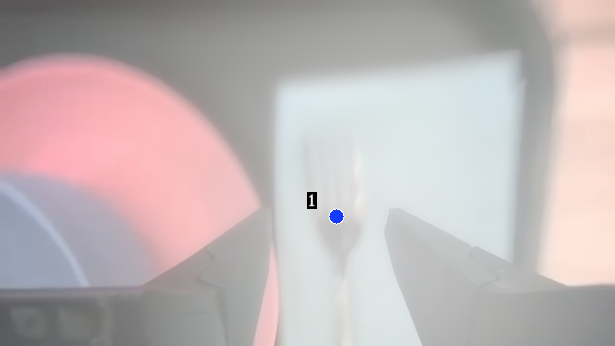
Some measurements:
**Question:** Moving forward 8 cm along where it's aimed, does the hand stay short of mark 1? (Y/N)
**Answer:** N

